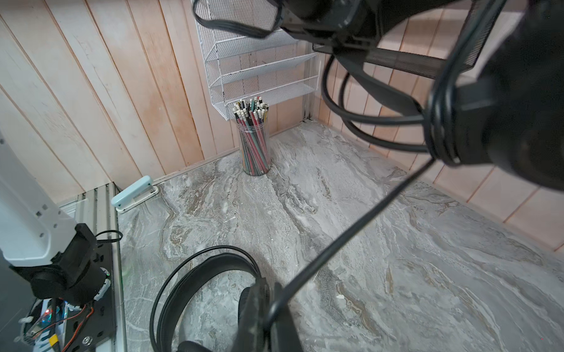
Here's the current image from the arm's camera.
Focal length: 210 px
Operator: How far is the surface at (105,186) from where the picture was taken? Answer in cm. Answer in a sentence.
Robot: The distance between the lens and the surface at (105,186) is 57.5 cm.
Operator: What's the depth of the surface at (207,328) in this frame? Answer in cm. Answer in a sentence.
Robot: The depth of the surface at (207,328) is 33.6 cm.
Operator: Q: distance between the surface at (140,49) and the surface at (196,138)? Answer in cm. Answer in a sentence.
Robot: In the real scene, the surface at (140,49) and the surface at (196,138) are separated by 26.6 cm, point to point.
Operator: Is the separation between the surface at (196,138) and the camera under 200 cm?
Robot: Yes.
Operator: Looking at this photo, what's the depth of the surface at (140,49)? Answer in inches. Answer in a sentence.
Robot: Looking through the camera, the surface at (140,49) is about 19.0 in away.
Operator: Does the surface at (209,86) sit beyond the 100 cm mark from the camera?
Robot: No.
